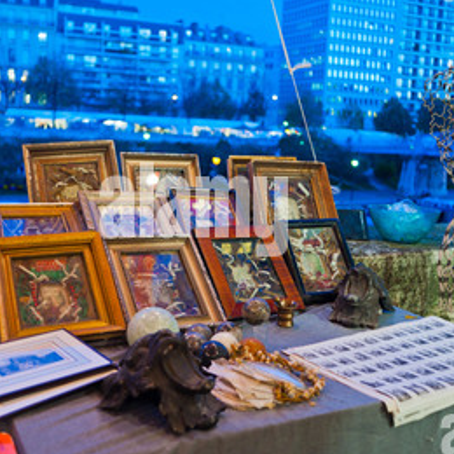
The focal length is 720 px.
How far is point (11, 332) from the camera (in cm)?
165.8
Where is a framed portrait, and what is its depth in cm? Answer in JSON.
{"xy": [55, 285], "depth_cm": 175.4}
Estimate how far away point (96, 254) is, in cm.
181.2
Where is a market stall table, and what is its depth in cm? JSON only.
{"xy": [301, 426], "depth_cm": 139.8}
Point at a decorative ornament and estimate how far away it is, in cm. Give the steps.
Pixel: (151, 323)
Edge pixels: (128, 330), (173, 316)
Span in the image = sqrt((173 - 128)^2 + (330 - 316)^2) = 47 px
True span: about 11.1 cm
Depth = focal length * true span / span in the image = 720 * 11.1 / 47 = 170.0 cm
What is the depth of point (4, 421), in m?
1.374
